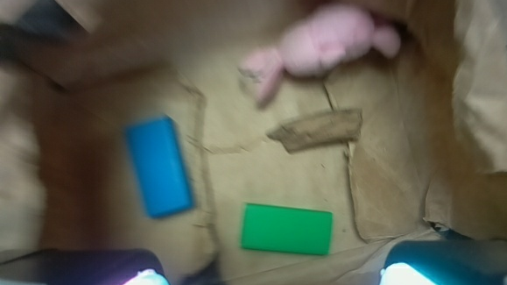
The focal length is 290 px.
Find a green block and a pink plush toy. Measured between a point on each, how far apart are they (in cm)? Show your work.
Green block: at (287, 229), depth ≈ 19.5 cm
Pink plush toy: at (319, 45), depth ≈ 17.8 cm
Gap in the image plane ≈ 11.9 cm
Depth gap = 19.5 − 17.8 = 1.7 cm
Total distance = √(gap in the image plane² + depth gap²) = √(11.9² + 1.7²) = 12.0 cm
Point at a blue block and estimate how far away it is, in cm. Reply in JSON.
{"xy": [158, 165], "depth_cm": 18.6}
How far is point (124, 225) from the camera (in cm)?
19.2
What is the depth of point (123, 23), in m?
0.172
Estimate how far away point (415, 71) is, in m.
0.201
